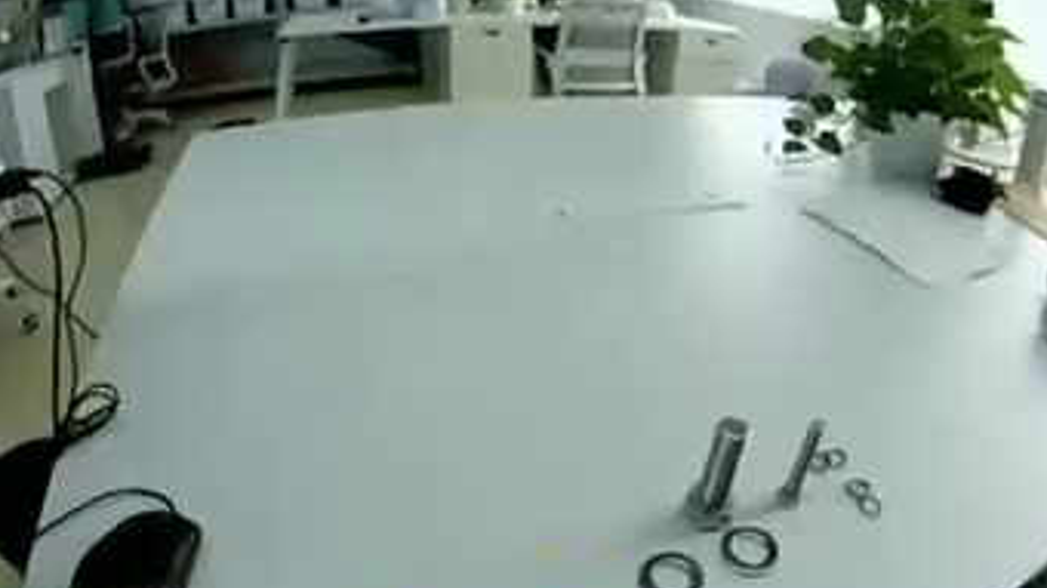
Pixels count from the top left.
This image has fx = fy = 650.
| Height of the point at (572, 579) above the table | 0.0 cm |
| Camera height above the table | 29.7 cm |
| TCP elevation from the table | 18.7 cm |
